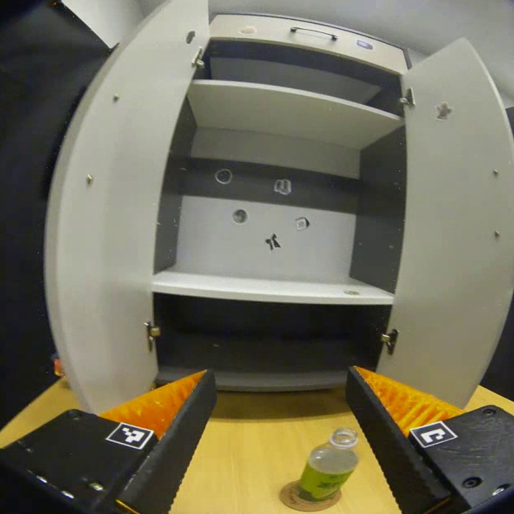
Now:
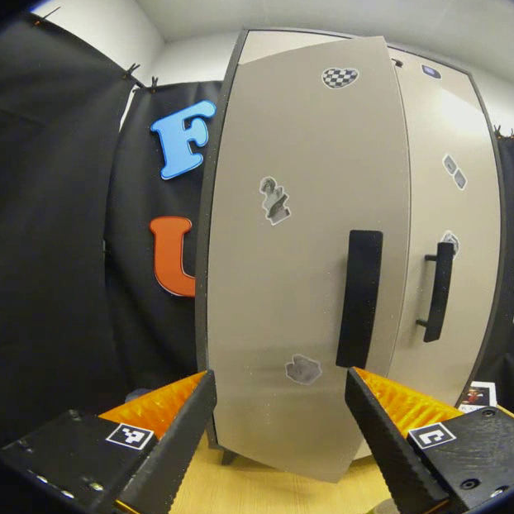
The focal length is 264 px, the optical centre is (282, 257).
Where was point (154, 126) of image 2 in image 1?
hidden
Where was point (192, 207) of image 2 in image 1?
hidden
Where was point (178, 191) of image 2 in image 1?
hidden
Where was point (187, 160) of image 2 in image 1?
hidden
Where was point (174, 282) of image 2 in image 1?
hidden
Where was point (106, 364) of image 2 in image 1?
hidden
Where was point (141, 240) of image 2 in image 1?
hidden
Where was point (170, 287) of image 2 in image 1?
hidden
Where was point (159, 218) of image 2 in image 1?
hidden
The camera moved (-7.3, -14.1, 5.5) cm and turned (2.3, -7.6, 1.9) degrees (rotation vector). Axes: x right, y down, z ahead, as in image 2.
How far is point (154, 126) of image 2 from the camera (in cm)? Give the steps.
Same point in image 1: hidden, so can't triangulate
Estimated depth ≈ 85.9 cm
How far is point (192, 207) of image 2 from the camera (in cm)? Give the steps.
Same point in image 1: hidden, so can't triangulate
Estimated depth ≈ 90.9 cm
